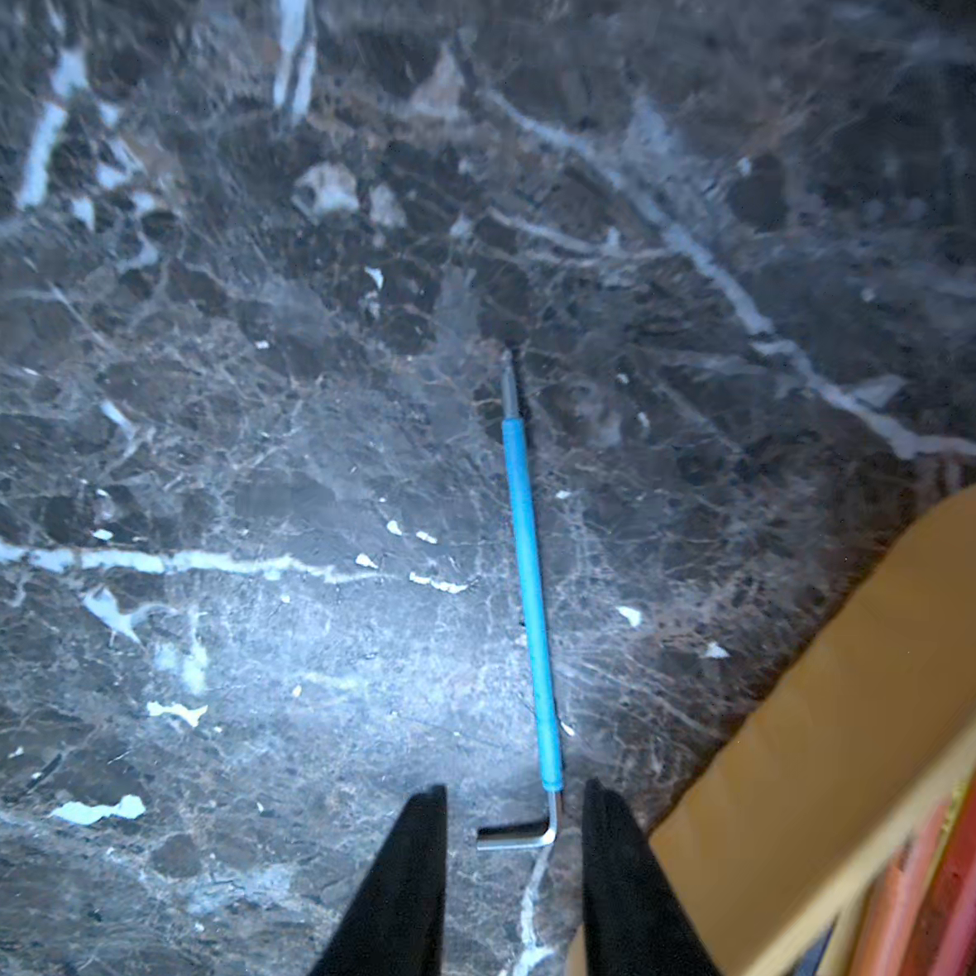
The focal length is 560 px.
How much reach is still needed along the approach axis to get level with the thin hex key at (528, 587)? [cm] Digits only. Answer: 7.4
